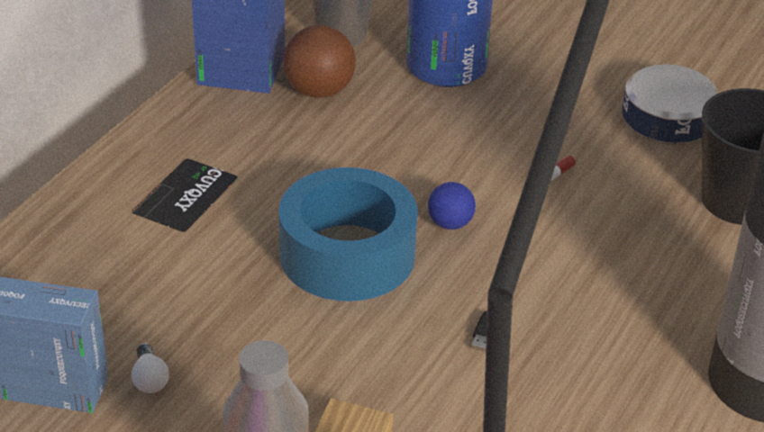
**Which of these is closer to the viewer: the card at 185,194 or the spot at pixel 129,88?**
card at 185,194

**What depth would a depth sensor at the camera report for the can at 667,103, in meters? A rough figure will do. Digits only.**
1.3

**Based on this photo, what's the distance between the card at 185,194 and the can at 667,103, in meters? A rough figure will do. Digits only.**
0.4

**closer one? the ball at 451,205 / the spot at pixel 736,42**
ball at 451,205

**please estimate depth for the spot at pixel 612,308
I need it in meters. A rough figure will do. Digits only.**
1.2

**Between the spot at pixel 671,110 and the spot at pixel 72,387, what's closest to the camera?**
spot at pixel 72,387

